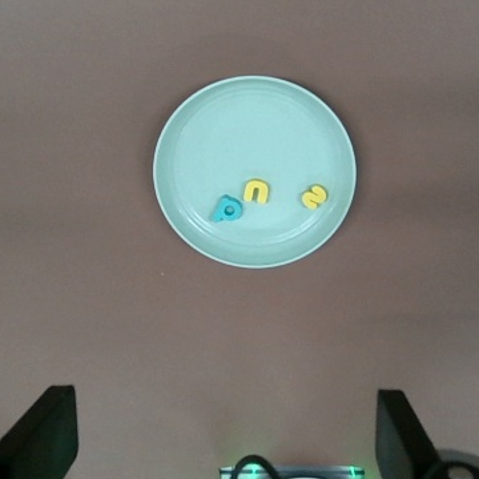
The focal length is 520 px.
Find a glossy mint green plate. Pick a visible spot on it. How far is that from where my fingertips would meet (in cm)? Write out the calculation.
Where the fingertips would meet: pixel (231, 401), depth ~ 16.4 cm
Glossy mint green plate: pixel (245, 128), depth ~ 50.5 cm
Forward = object depth - fingertip depth = 50.5 - 16.4 = 34.1 cm
Right of the fingertips ~ -0.9 cm
Down from the fingertips ~ -14.3 cm
Distance = sqrt(forward**2 + right**2 + down**2) = sqrt(34.1**2 + (-0.9)**2 + (-14.3)**2) = 37.0 cm
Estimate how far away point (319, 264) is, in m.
0.569
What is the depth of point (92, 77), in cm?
49.5
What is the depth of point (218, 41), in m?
0.476
